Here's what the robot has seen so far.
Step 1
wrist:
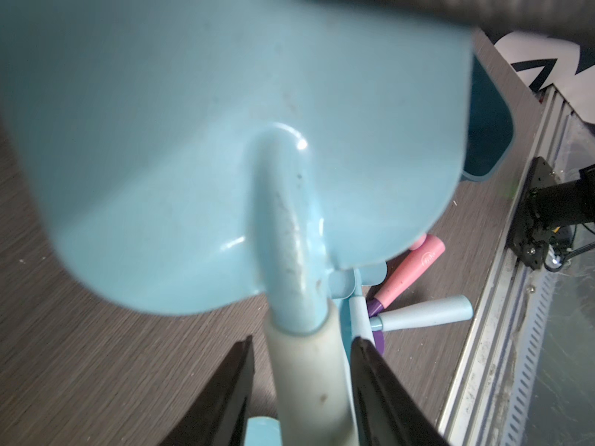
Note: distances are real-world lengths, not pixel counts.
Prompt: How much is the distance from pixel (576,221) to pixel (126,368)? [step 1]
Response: Estimated: 59.9 centimeters.

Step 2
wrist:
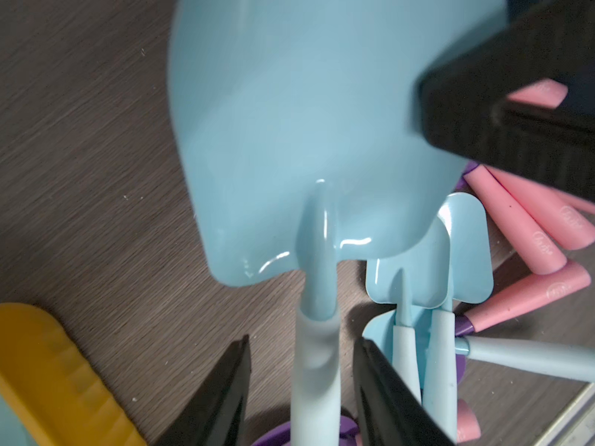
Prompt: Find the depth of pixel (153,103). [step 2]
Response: About 20.3 centimeters.

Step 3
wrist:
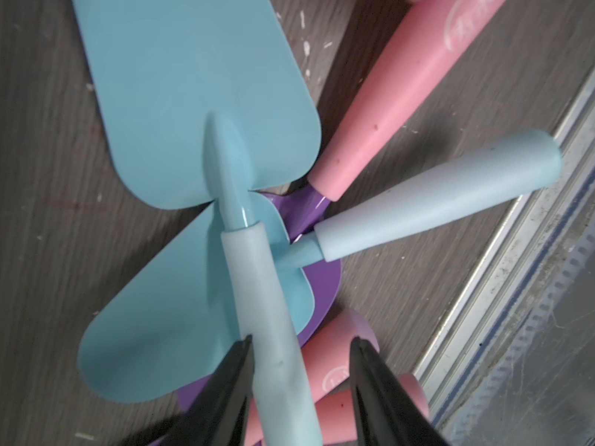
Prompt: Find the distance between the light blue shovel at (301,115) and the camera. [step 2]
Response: Roughly 6.2 centimeters.

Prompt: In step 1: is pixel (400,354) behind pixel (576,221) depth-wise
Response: No

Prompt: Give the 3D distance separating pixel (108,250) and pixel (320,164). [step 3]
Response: About 9.2 centimeters, straight-line.

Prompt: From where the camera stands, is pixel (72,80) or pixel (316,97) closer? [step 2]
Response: Pixel (316,97) is nearer the lens.

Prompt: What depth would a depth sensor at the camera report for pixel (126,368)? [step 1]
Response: Around 19.9 centimeters.

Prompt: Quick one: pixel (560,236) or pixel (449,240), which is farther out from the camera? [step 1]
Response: I'd go with pixel (560,236).

